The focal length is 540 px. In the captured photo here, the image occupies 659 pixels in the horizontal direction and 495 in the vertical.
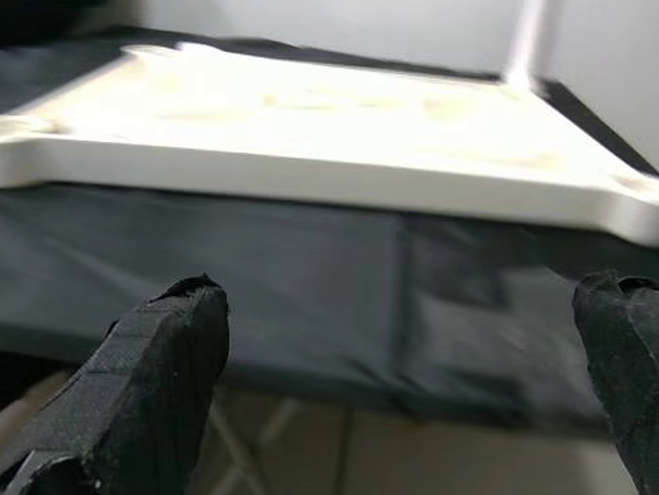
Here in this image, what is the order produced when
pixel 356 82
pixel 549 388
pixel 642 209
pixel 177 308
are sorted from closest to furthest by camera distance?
pixel 177 308 < pixel 549 388 < pixel 642 209 < pixel 356 82

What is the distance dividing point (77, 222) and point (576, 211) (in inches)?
14.43

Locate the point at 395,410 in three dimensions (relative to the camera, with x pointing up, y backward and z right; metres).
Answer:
(-0.075, -0.248, 0.030)

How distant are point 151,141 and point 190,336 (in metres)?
0.34

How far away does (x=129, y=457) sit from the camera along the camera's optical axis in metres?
0.07

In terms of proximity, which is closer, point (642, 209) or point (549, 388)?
point (549, 388)

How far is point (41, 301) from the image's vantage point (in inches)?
10.93

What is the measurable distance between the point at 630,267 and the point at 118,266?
0.34m

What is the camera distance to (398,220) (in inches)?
15.86

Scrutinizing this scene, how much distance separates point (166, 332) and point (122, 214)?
310 millimetres

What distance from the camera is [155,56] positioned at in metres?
0.64

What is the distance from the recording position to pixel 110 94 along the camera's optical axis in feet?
1.54

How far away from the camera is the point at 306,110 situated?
20.14 inches

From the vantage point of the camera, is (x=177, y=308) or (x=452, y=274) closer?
(x=177, y=308)

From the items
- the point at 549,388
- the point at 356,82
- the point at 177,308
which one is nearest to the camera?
the point at 177,308

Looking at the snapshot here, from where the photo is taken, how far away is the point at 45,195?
1.237 ft

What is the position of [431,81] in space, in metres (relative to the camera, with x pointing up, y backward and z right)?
(0.221, -0.713, 0.135)

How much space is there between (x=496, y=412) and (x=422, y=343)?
0.05m

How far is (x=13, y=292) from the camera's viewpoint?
0.28m

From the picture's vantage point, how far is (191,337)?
0.09 metres

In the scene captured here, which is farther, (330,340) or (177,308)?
(330,340)

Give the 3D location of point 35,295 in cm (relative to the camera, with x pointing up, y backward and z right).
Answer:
(-2.4, -28.1, -14.9)

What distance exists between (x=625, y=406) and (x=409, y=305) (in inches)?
8.78
